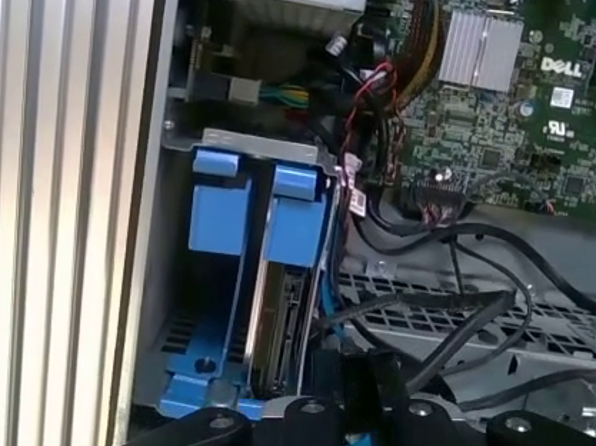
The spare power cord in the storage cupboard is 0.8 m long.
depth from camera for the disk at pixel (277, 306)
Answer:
approximately 23.6 centimetres
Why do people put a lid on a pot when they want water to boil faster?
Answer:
The lid traps heat and steam, so the water warms up more quickly.
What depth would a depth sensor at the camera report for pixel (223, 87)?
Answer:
approximately 22.9 centimetres
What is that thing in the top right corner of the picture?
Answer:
It is a green circuit board with a Dell logo on it.
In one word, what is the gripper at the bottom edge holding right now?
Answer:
Nothing
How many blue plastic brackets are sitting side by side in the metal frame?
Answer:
Two brackets
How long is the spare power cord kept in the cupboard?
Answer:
0.8 m
